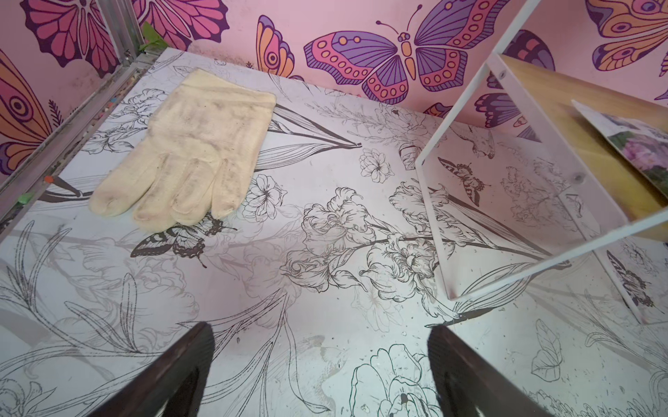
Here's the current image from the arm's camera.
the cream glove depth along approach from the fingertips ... 8.3 inches.
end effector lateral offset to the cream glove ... 6.3 inches left.
